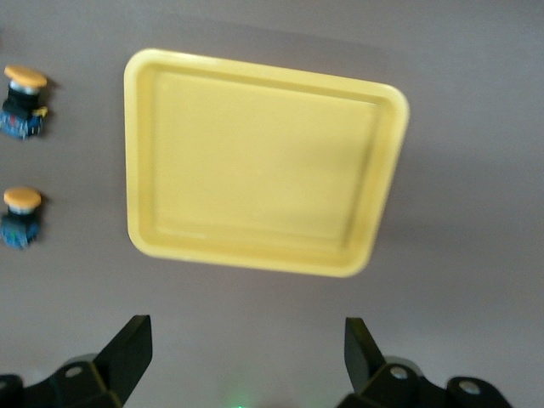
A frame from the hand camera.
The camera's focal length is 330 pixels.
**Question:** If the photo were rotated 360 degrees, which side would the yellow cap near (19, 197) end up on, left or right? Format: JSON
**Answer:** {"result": "left"}

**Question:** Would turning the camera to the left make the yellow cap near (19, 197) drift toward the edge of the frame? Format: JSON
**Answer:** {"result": "no"}

